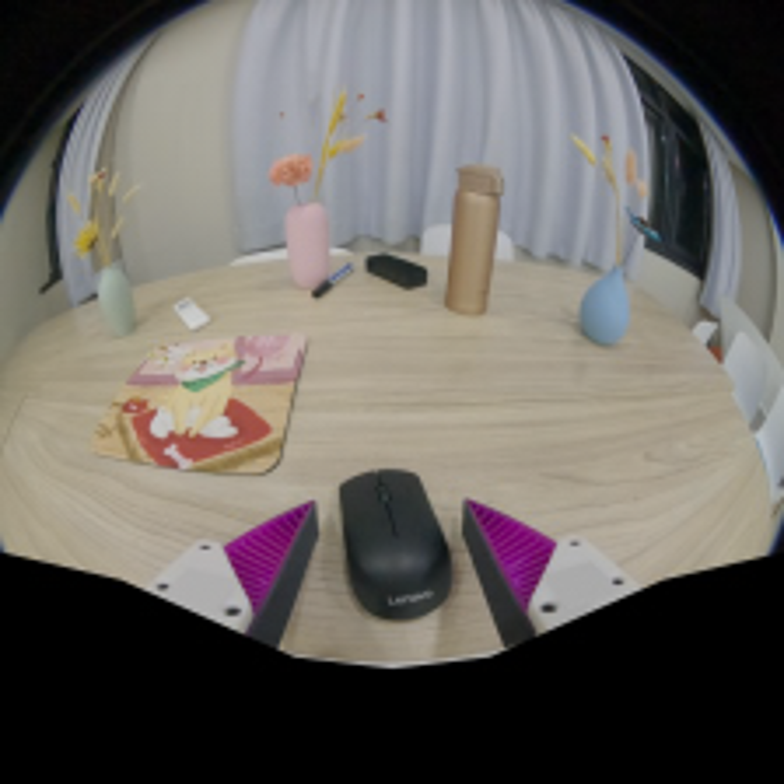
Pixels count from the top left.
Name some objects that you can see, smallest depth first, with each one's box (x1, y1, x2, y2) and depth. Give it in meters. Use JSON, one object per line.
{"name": "black computer mouse", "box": [340, 469, 452, 620], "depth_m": 0.148}
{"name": "cartoon dog mouse pad", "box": [91, 332, 304, 472], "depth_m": 0.271}
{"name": "brown thermos bottle", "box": [444, 164, 504, 315], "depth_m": 0.320}
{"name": "orange flower", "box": [270, 154, 312, 186], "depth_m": 0.324}
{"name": "blue vase", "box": [581, 266, 630, 346], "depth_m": 0.349}
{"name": "pink vase", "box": [287, 203, 329, 290], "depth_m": 0.409}
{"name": "small white box", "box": [175, 298, 210, 329], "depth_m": 0.429}
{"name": "black case", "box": [368, 256, 427, 290], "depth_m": 0.488}
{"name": "white chair", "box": [420, 224, 514, 262], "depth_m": 0.920}

